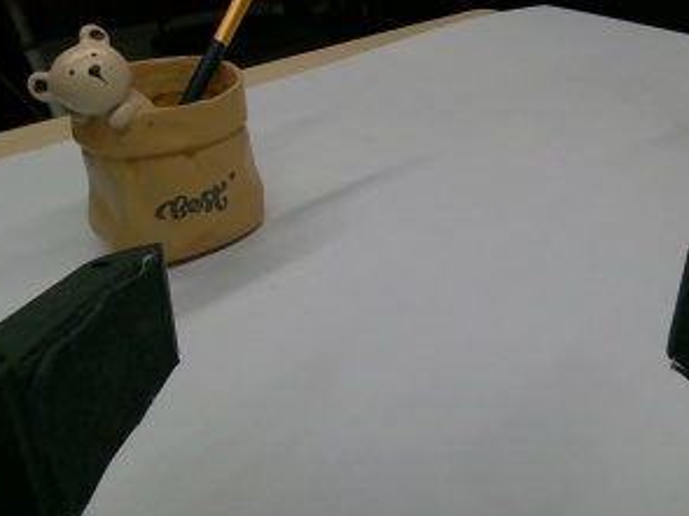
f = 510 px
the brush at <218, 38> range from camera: 249 mm
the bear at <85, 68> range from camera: 189 mm
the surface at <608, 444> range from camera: 163 mm
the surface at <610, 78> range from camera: 432 mm
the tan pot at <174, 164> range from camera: 221 mm
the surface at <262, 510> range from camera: 153 mm
